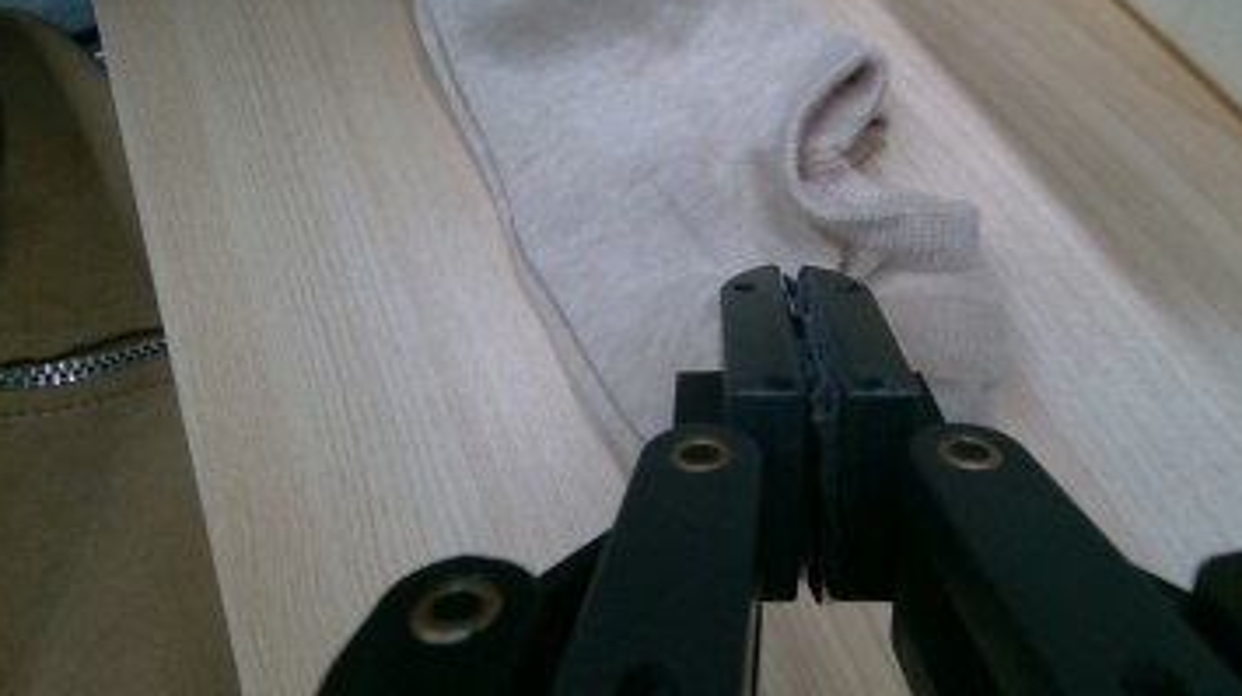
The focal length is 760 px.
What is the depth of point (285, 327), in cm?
17.2
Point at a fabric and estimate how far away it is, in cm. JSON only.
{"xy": [103, 589], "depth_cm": 15.6}
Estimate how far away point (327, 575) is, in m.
0.15
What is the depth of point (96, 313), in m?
0.18
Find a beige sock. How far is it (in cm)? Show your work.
Pixel: (662, 96)
Edge pixels: (511, 229), (885, 71)
Apparent span = √((885 − 511)² + (229 − 71)²) = 406 px
Actual span ≈ 9.1 cm
Depth = focal length × actual span / apparent span = 760 × 9.1 / 406 = 17.0 cm
